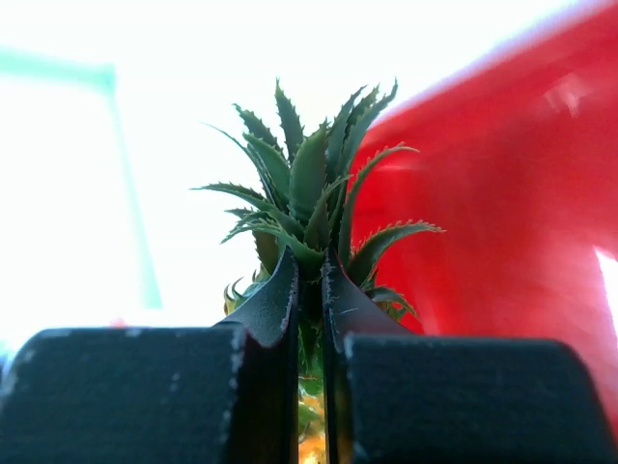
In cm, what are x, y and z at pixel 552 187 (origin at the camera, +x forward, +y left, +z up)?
(25.9, -17.9, 2.1)

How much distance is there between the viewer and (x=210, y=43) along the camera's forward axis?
1.869ft

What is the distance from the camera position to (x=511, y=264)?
29.0 cm

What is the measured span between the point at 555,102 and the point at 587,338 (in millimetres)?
166

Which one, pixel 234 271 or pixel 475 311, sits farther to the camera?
pixel 234 271

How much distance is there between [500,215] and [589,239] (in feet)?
0.204

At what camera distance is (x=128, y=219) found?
81.7 cm

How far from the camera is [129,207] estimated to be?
2.650 ft

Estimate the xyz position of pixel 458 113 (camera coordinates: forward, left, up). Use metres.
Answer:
(0.281, -0.119, 0.079)

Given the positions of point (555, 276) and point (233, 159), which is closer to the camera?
point (555, 276)

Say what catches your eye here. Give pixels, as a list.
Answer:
- pineapple (311, 185)

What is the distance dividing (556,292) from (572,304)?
0.040ft

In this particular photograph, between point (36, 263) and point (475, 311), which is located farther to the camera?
point (36, 263)

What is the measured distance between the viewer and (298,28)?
0.456 meters

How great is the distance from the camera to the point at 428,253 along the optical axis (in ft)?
1.099

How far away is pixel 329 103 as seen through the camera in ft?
1.415

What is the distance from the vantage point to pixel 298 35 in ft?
1.499

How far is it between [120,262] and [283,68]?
0.556 m
